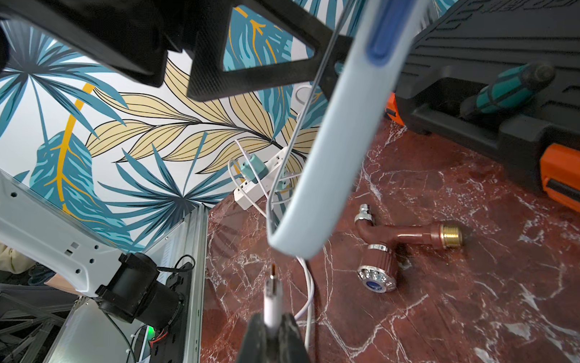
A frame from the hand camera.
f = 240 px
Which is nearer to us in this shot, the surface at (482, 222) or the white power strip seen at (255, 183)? the surface at (482, 222)
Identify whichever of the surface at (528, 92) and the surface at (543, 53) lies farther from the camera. the surface at (543, 53)
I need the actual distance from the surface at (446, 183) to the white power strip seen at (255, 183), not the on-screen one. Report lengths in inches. 13.1 inches
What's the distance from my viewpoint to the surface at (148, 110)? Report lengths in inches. 21.8 inches
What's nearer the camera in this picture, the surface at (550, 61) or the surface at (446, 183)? the surface at (550, 61)
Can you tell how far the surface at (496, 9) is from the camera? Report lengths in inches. 13.4 inches
